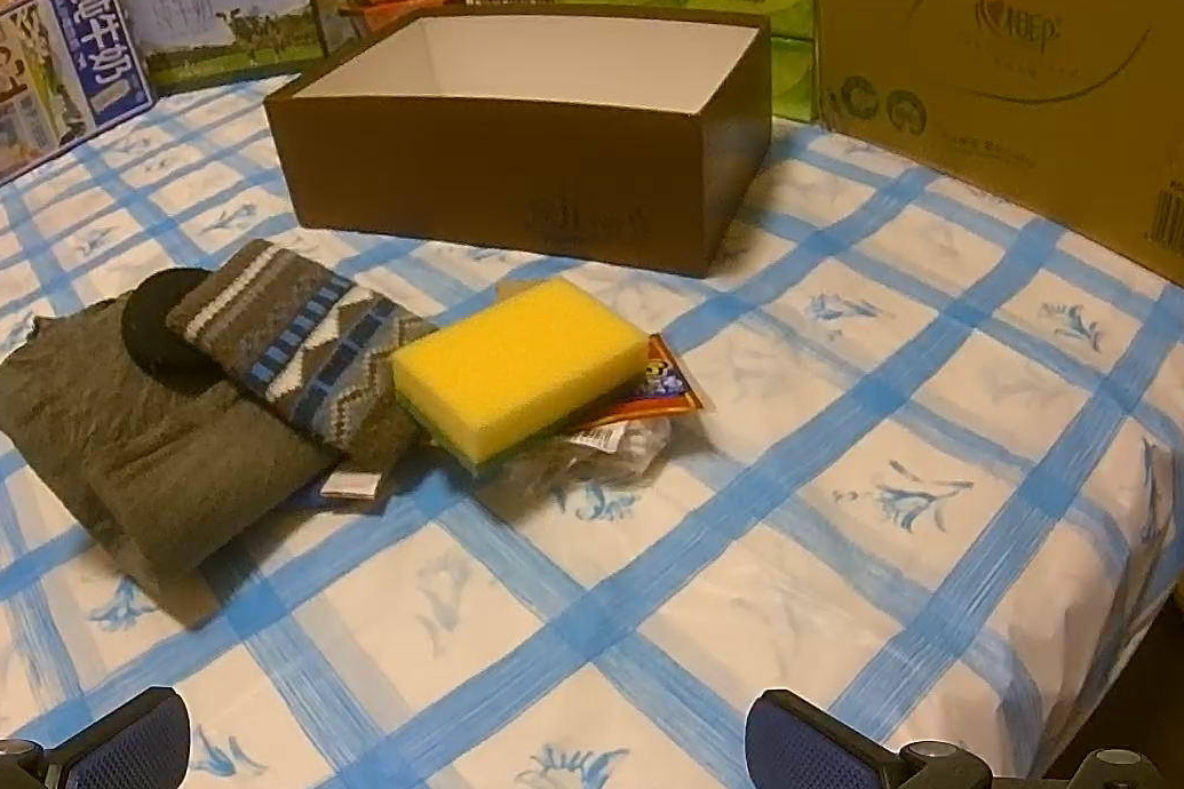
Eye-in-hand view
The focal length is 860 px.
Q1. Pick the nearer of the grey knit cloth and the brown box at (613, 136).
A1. the grey knit cloth

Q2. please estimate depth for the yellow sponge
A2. approx. 40.1 centimeters

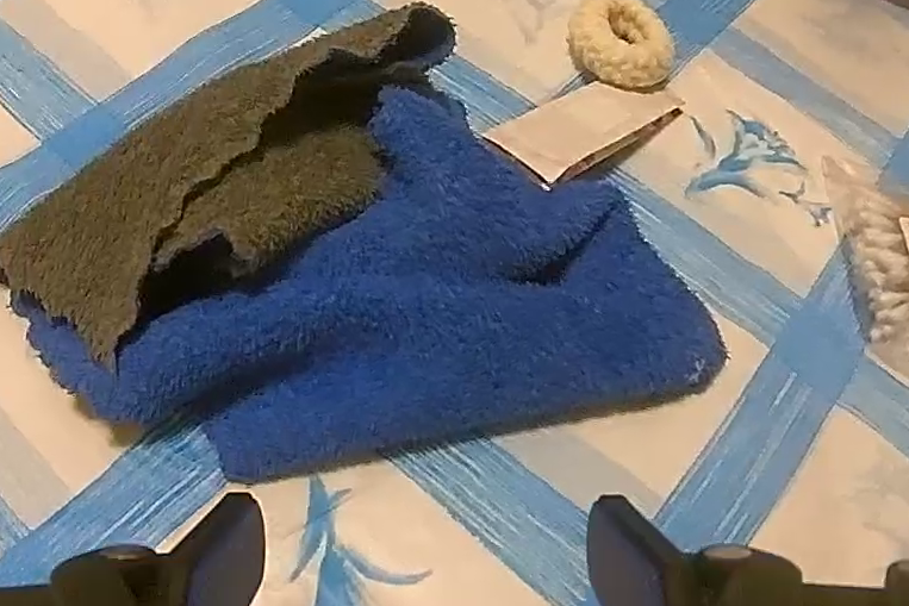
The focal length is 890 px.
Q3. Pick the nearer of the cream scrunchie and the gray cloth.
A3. the gray cloth

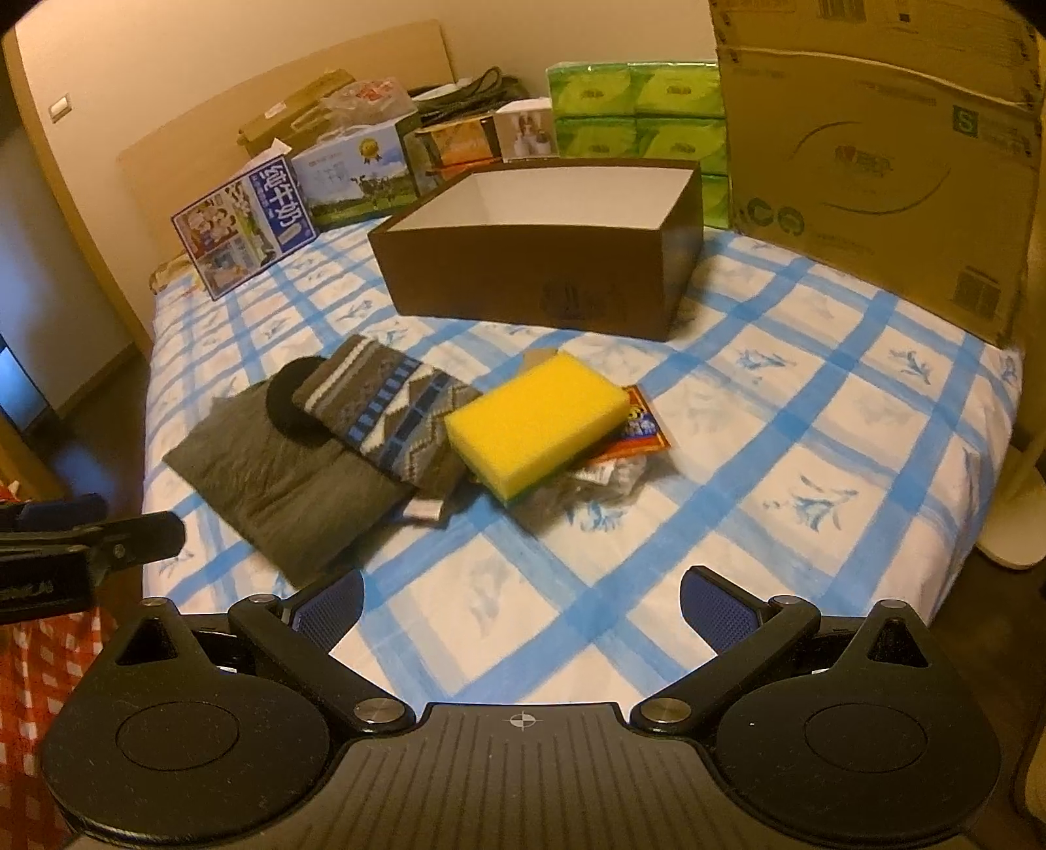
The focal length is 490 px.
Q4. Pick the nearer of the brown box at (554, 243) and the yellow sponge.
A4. the yellow sponge

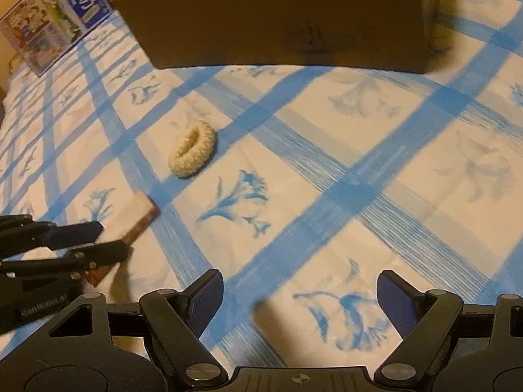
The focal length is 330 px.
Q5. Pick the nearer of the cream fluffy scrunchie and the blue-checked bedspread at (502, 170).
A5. the blue-checked bedspread

